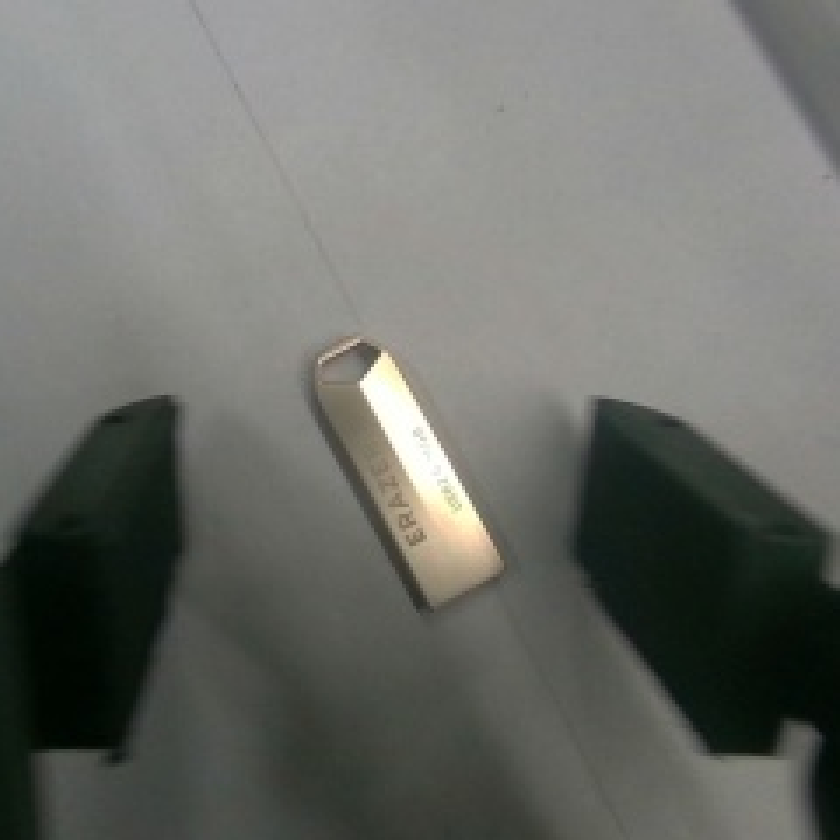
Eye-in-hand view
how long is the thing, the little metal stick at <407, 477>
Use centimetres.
around 3.9 centimetres
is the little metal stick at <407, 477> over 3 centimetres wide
no
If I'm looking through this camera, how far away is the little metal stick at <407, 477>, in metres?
around 0.107 metres
